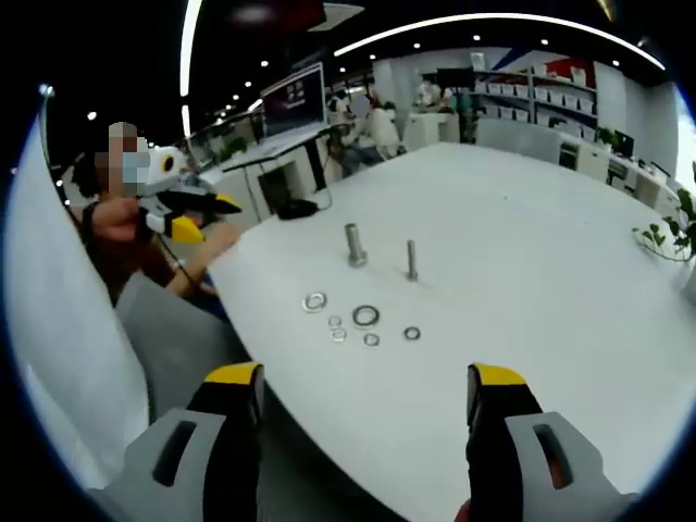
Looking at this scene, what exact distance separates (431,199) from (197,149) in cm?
495.3

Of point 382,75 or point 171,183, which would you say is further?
point 382,75

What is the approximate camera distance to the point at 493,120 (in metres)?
0.823

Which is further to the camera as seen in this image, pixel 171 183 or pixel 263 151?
pixel 263 151

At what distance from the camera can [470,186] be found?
0.536m

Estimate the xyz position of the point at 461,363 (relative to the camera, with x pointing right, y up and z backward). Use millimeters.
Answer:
(108, -102, -206)

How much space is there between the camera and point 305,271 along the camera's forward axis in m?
0.380

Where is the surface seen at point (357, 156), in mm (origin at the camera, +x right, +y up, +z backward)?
(3, 1144, -2228)

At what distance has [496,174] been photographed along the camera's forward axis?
59.2 centimetres

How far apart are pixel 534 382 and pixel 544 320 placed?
88 mm

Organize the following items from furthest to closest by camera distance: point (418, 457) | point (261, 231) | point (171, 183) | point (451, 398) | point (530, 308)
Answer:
point (261, 231), point (171, 183), point (530, 308), point (451, 398), point (418, 457)

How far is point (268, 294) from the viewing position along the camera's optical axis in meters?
0.352

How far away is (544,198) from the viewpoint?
17.30 inches

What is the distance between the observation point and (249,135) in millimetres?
3730

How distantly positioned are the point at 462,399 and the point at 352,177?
2.336 feet

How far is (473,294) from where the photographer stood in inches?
10.75

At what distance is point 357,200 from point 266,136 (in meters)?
0.595

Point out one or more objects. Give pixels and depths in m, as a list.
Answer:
- thin small bolt (412, 262): 0.301 m
- thick large bolt (356, 245): 0.344 m
